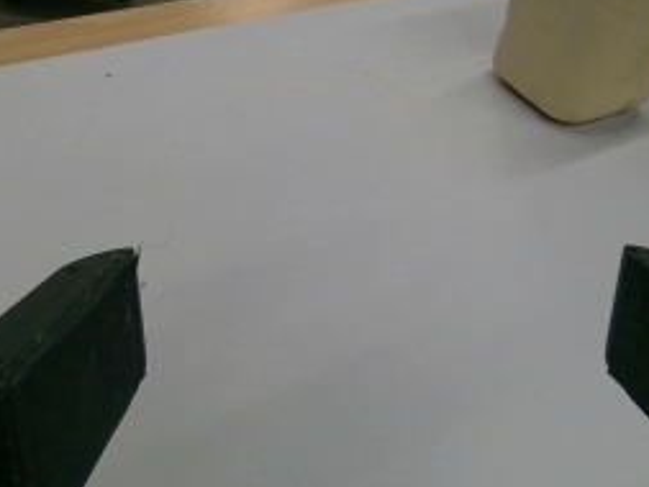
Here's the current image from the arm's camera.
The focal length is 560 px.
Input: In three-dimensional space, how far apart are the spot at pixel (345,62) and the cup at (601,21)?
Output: 6.1 in
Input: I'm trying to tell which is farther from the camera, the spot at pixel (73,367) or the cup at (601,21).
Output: the cup at (601,21)
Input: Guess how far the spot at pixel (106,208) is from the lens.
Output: 10.5 in
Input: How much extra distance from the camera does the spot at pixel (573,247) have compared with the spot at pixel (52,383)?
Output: 7.8 in
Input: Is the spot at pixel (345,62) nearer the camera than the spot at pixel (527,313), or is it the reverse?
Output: the spot at pixel (527,313)
